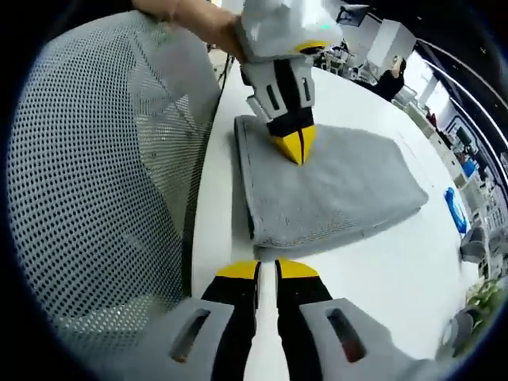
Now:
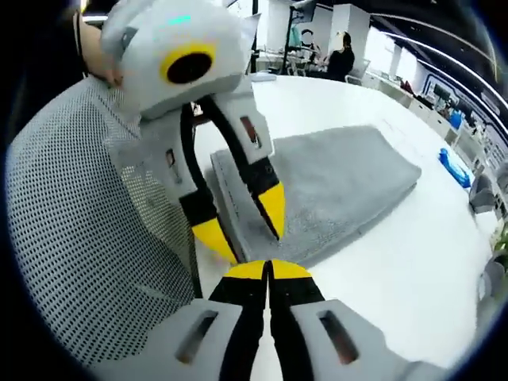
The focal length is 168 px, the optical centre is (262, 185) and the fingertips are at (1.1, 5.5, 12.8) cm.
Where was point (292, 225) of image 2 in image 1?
[305, 205]
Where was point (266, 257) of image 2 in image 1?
[273, 233]
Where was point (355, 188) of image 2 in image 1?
[368, 192]
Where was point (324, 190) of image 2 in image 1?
[339, 184]
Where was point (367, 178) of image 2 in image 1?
[379, 186]
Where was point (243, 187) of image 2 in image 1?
[264, 158]
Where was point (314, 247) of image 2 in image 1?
[322, 233]
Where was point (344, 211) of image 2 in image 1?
[354, 209]
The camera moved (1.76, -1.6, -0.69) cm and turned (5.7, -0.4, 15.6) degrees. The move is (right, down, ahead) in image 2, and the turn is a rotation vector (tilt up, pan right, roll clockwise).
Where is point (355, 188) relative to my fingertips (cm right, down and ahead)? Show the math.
Same point in image 1: (368, 192)
Lens distortion: too large to triangulate
Depth by eye ~ 20.5 cm
Right of the camera ~ 12.7 cm
Down from the camera ~ 0.4 cm
Offset = (right, down, depth) - fingertips = (12.7, 0.4, 20.5) - (1.1, 5.5, 12.8) = (11.6, -5.1, 7.7) cm
Between the fingers? no
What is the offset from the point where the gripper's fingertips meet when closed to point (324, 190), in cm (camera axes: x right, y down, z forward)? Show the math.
Same point in image 1: (339, 184)
Lens distortion: too large to triangulate
Depth by eye ~ 20.0 cm
Right of the camera ~ 7.7 cm
Down from the camera ~ 0.7 cm
Offset = (right, down, depth) - fingertips = (7.7, 0.7, 20.0) - (1.1, 5.5, 12.8) = (6.6, -4.8, 7.2) cm
Between the fingers? no
